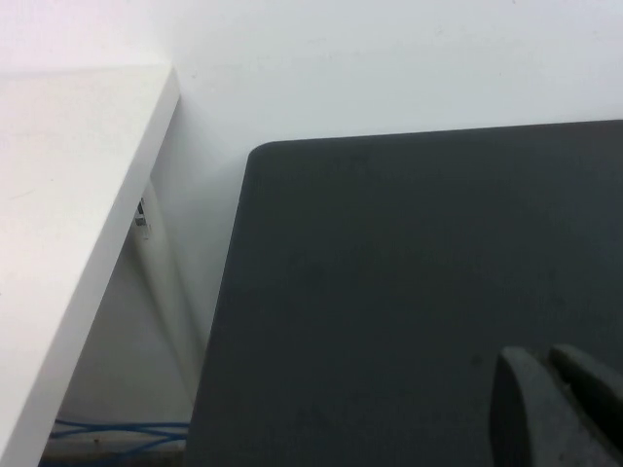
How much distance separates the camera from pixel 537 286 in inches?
17.84

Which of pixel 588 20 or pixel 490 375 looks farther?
pixel 588 20

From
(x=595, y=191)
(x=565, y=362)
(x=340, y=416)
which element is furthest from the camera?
(x=595, y=191)

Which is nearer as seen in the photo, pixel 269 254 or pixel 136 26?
pixel 269 254

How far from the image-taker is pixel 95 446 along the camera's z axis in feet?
3.152

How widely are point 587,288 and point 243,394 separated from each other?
266mm

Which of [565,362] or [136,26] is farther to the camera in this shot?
[136,26]

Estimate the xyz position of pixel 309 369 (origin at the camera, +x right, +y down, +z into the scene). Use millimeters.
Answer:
(-3, 89, 406)

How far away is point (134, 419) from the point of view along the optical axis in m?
0.921

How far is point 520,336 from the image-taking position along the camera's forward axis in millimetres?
416

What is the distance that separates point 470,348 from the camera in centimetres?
41.0

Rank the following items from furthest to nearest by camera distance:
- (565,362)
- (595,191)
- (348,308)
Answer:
(595,191) → (348,308) → (565,362)

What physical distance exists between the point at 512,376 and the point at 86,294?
342 mm

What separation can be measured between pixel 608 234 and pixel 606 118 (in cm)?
21.5

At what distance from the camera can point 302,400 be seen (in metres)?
0.386

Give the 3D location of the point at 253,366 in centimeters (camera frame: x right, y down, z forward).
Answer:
(-4.2, 8.8, 41.1)

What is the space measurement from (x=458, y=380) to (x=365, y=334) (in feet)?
0.238

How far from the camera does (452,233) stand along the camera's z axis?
1.674 feet

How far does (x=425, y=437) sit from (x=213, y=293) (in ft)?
1.572

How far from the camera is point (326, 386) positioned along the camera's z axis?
0.393 m

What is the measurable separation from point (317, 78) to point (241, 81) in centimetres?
7.9

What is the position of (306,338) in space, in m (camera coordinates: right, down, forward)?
(-0.006, 0.072, 0.428)

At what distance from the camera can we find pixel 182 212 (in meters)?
0.711
